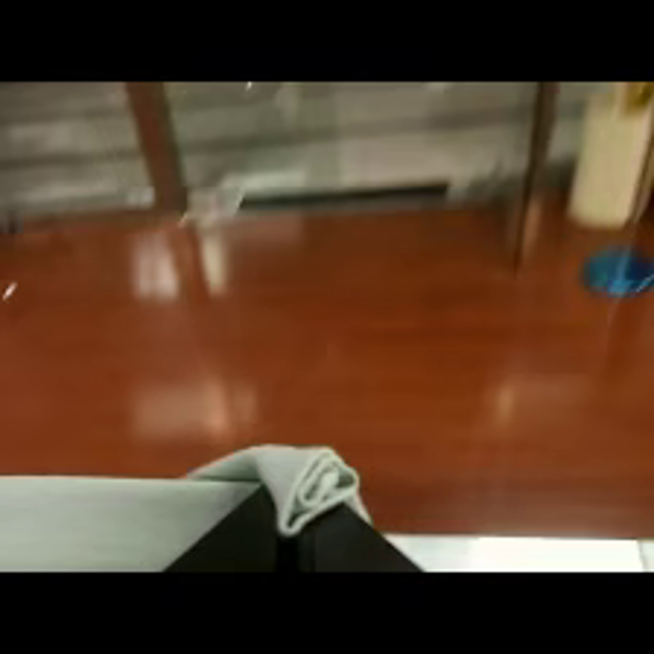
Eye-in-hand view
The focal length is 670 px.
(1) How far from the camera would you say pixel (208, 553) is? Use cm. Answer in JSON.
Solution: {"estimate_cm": 14.1}
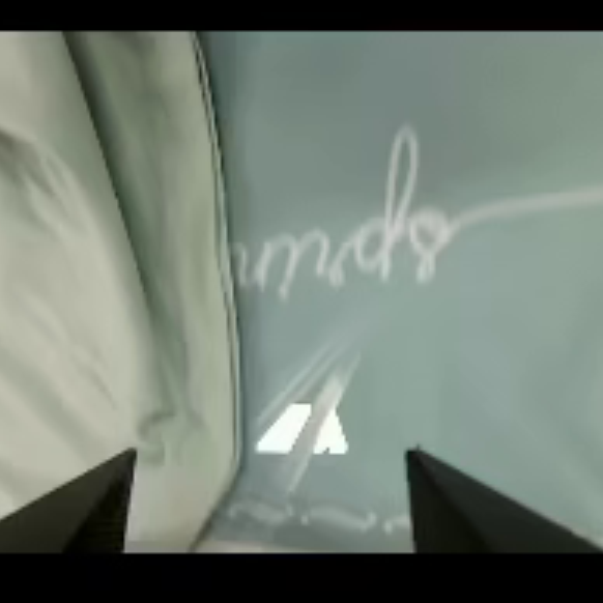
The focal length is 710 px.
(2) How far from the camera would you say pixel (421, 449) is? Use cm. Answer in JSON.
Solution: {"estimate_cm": 25.2}
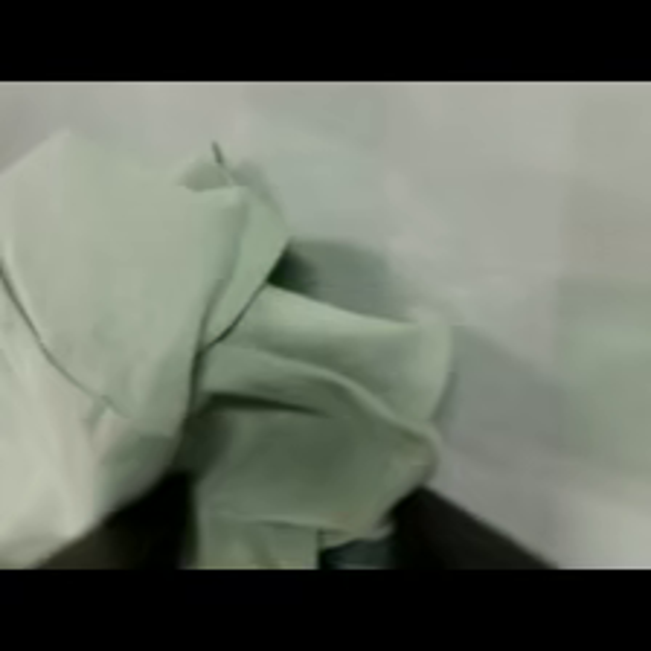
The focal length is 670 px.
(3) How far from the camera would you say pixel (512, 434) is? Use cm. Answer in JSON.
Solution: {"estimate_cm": 15.3}
